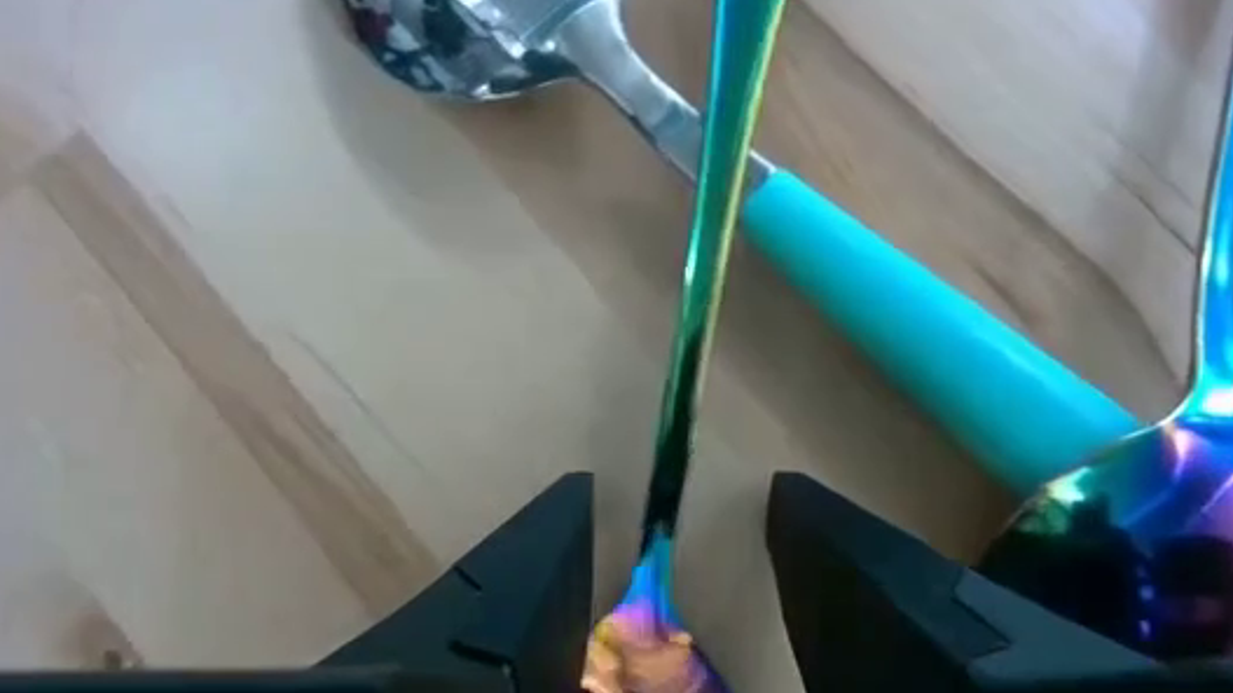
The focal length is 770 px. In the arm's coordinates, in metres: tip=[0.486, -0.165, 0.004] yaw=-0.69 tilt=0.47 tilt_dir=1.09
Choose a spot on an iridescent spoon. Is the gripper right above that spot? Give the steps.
Iridescent spoon: pixel (689, 319)
Where the gripper would land: (704, 515)
Gap right in the image: about -0.002 m
Gap up in the image: about 0.027 m
Image right, in the arm's axes = (cos(yaw), sin(yaw)) = (cos(-0.69), sin(-0.69)) = (0.771, -0.637)
Image up, in the arm's axes = (-sin(yaw), cos(yaw)) = (0.637, 0.771)
Move = gap right * image right + gap up * image up = -0.002 * (0.771, -0.637) + 0.027 * (0.637, 0.771) = (0.016, 0.022) m
Target = tip + move = (0.486, -0.165) + (0.016, 0.022) = (0.502, -0.143) m
Length of the move = sqrt(0.016^2 + 0.022^2) = 0.027 m
Lined up (within 0.02 m)? 0.027 >= 0.02, so no
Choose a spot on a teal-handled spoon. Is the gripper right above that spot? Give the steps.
Teal-handled spoon: pixel (890, 319)
Where the gripper would land: (704, 515)
Gap right in the image: about 0.024 m
Gap up in the image: about 0.026 m
Image right, in the arm's axes = (cos(yaw), sin(yaw)) = (cos(-0.69), sin(-0.69)) = (0.771, -0.637)
Image up, in the arm's axes = (-sin(yaw), cos(yaw)) = (0.637, 0.771)
Move = gap right * image right + gap up * image up = 0.024 * (0.771, -0.637) + 0.026 * (0.637, 0.771) = (0.035, 0.005) m
Target = tip + move = (0.486, -0.165) + (0.035, 0.005) = (0.521, -0.160) m
Length of the move = sqrt(0.035^2 + 0.005^2) = 0.035 m
Lined up (within 0.02 m)? 0.035 >= 0.02, so no
